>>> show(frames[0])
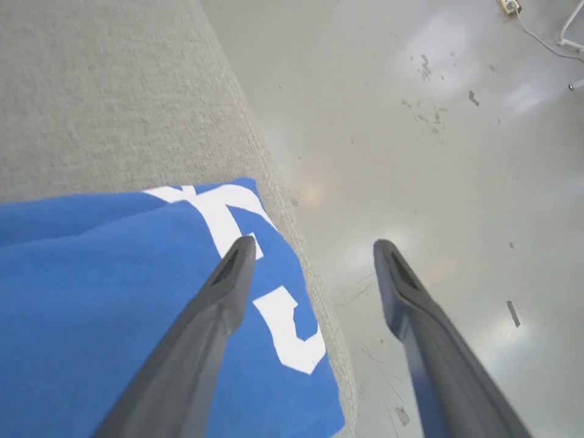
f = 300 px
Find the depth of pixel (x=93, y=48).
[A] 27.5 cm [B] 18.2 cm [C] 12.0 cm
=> B
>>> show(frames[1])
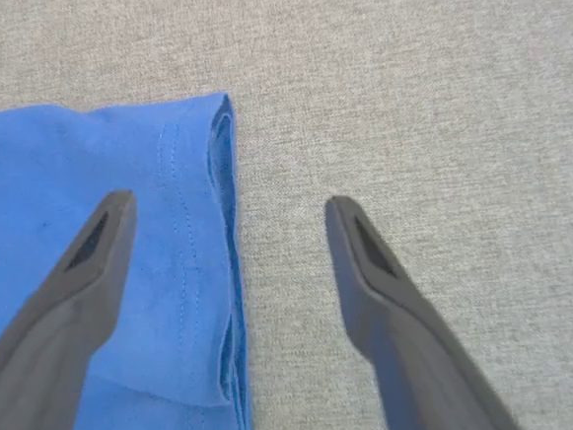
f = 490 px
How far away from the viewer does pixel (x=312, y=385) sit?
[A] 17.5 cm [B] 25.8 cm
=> A
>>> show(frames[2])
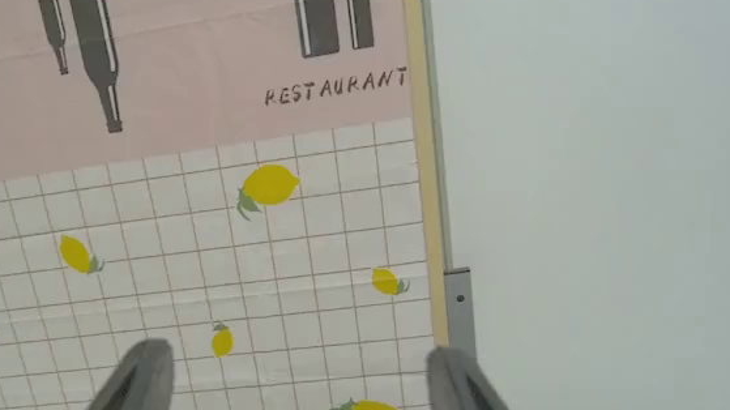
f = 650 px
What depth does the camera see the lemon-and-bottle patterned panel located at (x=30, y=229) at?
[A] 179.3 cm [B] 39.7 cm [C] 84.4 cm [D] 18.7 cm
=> C
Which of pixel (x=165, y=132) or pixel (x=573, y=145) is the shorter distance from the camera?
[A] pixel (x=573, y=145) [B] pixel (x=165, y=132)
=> B
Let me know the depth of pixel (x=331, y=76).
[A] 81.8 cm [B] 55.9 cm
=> A
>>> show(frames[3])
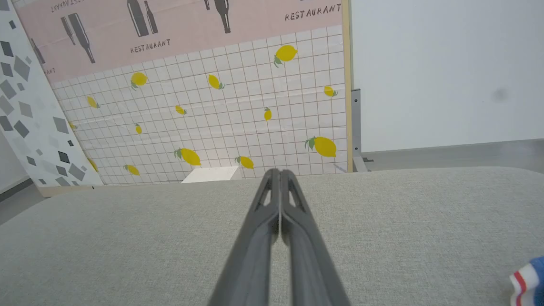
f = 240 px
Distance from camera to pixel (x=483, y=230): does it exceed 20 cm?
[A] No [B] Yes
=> B
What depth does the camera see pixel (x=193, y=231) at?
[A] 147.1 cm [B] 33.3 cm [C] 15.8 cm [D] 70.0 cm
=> B
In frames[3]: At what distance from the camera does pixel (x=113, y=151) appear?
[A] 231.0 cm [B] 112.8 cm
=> B
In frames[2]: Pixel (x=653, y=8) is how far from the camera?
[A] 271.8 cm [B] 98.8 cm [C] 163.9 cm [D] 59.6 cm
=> B
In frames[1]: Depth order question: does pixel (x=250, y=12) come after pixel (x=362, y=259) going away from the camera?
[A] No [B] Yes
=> B
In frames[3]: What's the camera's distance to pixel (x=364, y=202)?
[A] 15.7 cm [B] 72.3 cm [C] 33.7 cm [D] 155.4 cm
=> C
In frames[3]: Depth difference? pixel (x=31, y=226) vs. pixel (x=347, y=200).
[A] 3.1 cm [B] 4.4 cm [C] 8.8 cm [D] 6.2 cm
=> C
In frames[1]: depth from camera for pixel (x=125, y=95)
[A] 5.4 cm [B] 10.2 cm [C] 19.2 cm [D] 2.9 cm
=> C
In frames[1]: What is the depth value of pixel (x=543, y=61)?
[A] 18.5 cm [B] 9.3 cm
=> A
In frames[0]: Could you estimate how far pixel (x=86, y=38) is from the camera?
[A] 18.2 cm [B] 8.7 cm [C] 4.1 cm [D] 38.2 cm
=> A
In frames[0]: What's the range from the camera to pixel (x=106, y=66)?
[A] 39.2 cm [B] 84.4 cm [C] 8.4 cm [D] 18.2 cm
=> D
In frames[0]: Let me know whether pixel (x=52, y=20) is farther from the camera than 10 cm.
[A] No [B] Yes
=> B
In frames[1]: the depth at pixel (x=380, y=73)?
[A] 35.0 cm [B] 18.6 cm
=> B
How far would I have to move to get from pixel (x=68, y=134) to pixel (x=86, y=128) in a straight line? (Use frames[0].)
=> 0.9 cm
